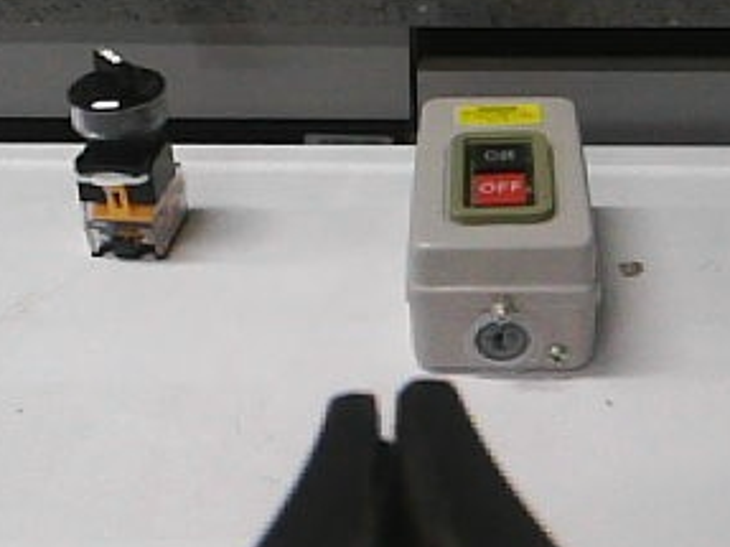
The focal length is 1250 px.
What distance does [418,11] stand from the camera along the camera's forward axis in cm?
48.2

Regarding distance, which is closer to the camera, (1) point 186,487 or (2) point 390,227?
(1) point 186,487

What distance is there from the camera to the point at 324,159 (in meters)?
0.519

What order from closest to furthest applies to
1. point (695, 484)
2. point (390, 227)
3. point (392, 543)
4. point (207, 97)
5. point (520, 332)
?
1. point (392, 543)
2. point (695, 484)
3. point (520, 332)
4. point (390, 227)
5. point (207, 97)

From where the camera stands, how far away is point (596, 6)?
472mm

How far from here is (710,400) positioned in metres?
0.382

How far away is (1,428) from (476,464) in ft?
1.038

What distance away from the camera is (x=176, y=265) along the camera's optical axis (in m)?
0.459

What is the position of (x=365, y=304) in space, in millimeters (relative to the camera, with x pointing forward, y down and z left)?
(433, 10, 0)

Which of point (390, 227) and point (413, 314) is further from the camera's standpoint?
point (390, 227)

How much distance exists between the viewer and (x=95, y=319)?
0.433 meters

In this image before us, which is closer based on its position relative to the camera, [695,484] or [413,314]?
[695,484]

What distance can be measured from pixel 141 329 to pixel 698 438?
18.4cm

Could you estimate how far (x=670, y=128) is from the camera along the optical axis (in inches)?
20.24

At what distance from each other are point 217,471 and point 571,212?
0.130m

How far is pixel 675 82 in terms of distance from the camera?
502 millimetres

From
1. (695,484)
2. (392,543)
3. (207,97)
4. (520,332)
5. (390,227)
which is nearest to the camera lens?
(392,543)

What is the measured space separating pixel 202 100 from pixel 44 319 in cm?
13.9

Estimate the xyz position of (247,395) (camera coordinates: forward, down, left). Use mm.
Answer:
(397, 38, 36)

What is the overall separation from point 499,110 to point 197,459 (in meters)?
0.159

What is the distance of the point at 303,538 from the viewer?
3.44 inches

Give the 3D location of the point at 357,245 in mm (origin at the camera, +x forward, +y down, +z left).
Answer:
(463, -10, 3)

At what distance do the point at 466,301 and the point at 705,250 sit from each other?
11.5 cm
